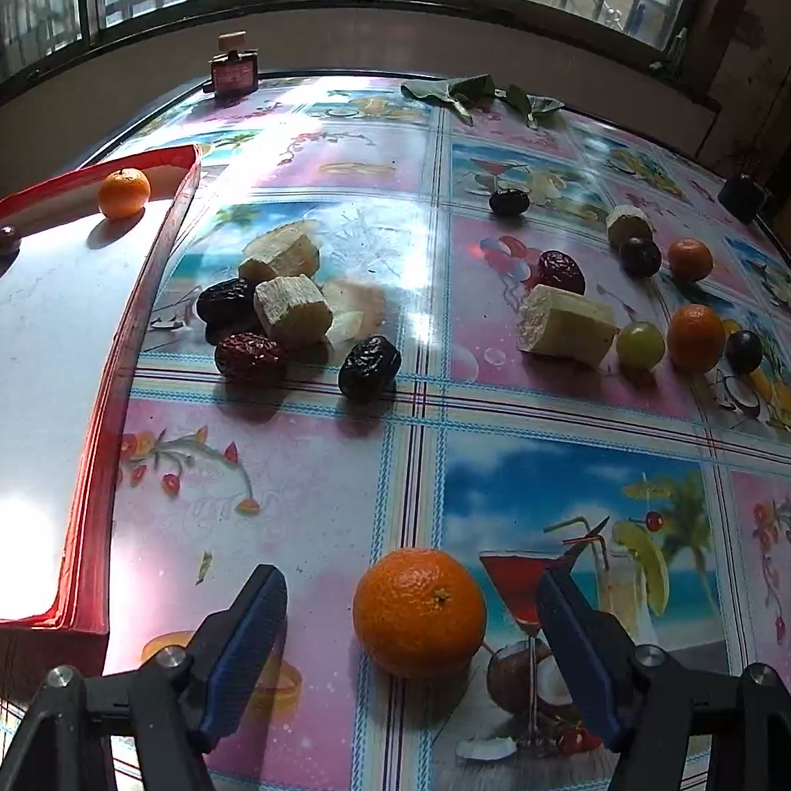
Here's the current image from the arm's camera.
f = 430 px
If I want to set a napkin beside the orange at (x=418, y=606) on the side facing the dark red fruit at (x=560, y=270), which side of the orange at (x=418, y=606) is that in the image, left or right?
(A) left
(B) right
(B)
Moving straight at a fixed speed, which of the orange at (x=418, y=606) or the dark red fruit at (x=560, y=270) would take the camera fewer seconds to touch?
(A) the orange
(B) the dark red fruit
(A)
Sweeping upward from the bottom border of the picture, would the dark red fruit at (x=560, y=270) be reached before the orange at (x=418, y=606)?
(A) no
(B) yes
(A)
If the picture were flipped upside down, would the orange at (x=418, y=606) be below the dark red fruit at (x=560, y=270)?
(A) yes
(B) no
(B)
If this image were mirrored left-to-right, would the dark red fruit at (x=560, y=270) then be to the right or left of the orange at (x=418, y=606)?
(A) right
(B) left
(B)
